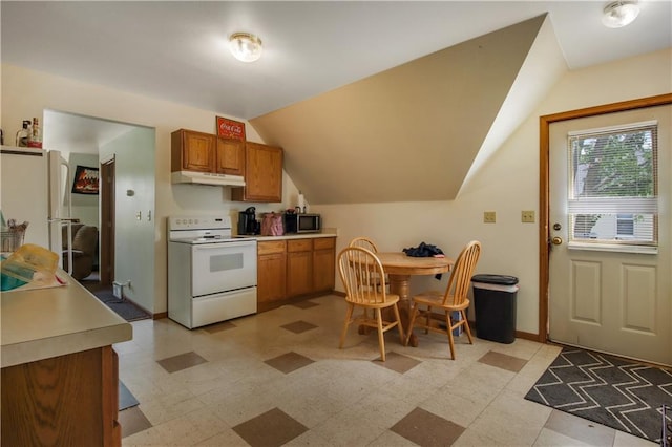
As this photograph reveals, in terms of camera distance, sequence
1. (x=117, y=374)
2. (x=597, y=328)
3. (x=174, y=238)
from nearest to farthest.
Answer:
(x=117, y=374) < (x=597, y=328) < (x=174, y=238)

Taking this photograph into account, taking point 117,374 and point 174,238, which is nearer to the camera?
point 117,374

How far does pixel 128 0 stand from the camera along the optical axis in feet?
6.47

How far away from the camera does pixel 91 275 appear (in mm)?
6309

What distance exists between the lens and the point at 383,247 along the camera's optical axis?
4281mm

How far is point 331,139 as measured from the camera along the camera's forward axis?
3.94m

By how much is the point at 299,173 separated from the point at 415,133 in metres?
2.00

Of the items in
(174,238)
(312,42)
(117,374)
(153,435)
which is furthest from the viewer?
(174,238)

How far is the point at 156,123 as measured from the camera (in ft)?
12.0

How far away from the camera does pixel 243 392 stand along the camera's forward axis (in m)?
2.18

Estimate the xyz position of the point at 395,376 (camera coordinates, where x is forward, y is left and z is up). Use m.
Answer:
(2.42, -0.43, -1.10)

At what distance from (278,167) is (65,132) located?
10.2 feet

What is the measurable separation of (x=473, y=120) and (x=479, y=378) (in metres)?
2.05

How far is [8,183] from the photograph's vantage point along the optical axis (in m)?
2.38

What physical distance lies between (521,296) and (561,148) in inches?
55.0

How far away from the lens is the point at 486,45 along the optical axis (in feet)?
7.74

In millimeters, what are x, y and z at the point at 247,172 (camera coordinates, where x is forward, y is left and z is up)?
(4227, 1116, 640)

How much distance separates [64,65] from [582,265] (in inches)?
187

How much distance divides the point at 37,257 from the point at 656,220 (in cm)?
383

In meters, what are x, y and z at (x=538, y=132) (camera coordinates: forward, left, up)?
(3.08, -1.85, 0.83)

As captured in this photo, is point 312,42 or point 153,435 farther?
point 312,42

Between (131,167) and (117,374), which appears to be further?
(131,167)

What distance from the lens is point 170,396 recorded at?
84.1 inches
